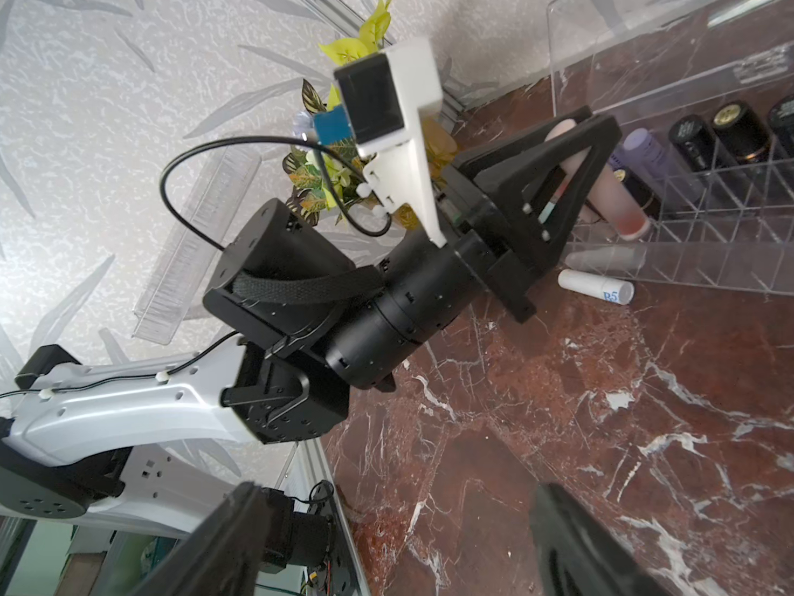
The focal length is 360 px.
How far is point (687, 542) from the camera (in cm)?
22.7
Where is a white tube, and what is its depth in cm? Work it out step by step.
Pixel: (596, 285)
Opposite edges: (558, 277), (633, 295)
Size in pixels = √((633 - 558)² + (295 - 277)²) = 77 px
Actual size ≈ 6.7 cm
Depth = focal length × actual size / size in pixels = 360 × 6.7 / 77 = 31.3 cm
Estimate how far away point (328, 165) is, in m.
0.517
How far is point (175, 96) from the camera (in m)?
0.658
